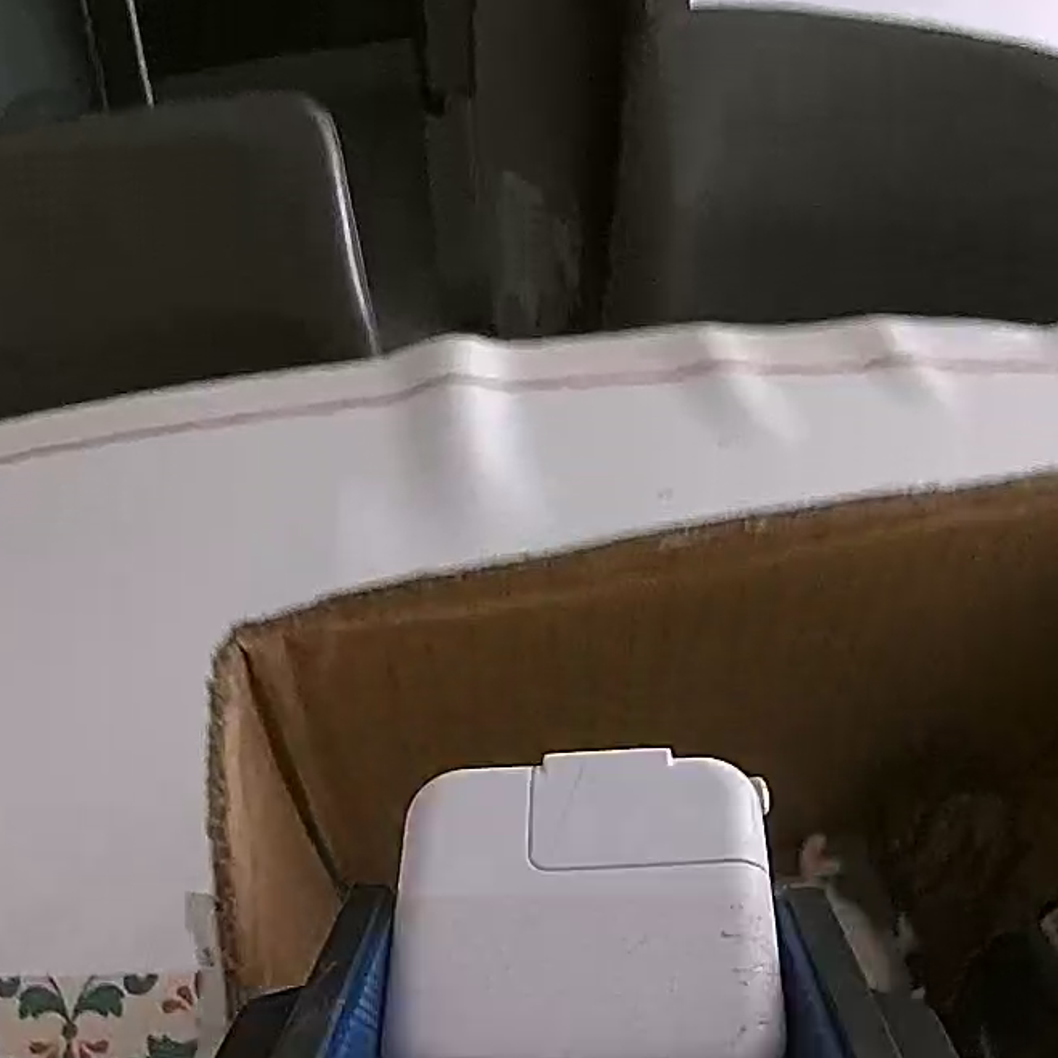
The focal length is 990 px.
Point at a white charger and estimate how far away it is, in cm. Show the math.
Location: (581, 931)
Edge pixels: (391, 959), (776, 943)
Apparent size = √((776 − 391)² + (959 − 943)²) = 385 px
True size ≈ 4.2 cm
Depth = focal length × true size / apparent size = 990 × 4.2 / 385 = 10.8 cm
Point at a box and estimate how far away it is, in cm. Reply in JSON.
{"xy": [1055, 634], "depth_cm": 23.1}
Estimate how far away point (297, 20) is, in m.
2.407
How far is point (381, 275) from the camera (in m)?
1.737
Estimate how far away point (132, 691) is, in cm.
33.8
